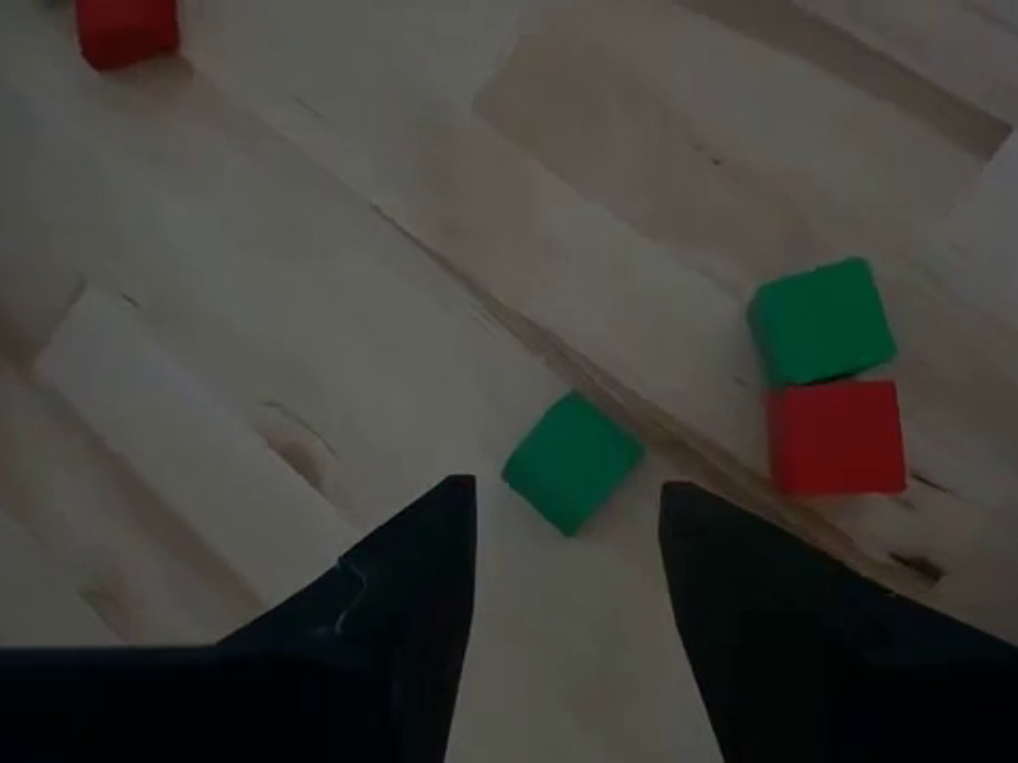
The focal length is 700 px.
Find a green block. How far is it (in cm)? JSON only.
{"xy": [571, 460], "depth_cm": 21.2}
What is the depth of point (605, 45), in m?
0.242
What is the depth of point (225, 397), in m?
0.257
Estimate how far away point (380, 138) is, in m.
0.255
